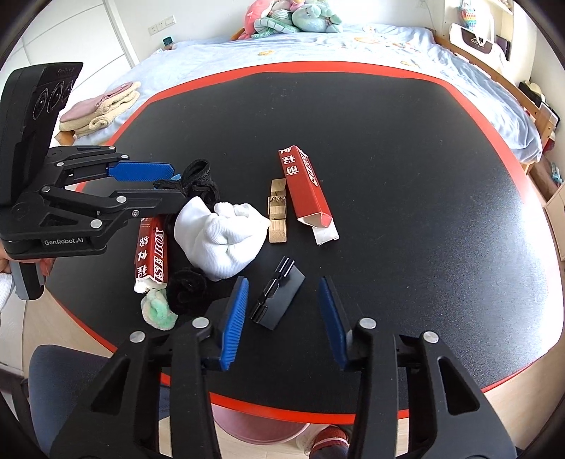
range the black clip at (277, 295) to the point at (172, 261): 94 mm
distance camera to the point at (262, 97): 268 mm
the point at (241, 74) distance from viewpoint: 344 mm
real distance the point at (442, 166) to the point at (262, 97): 245 mm
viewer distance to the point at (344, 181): 169 mm
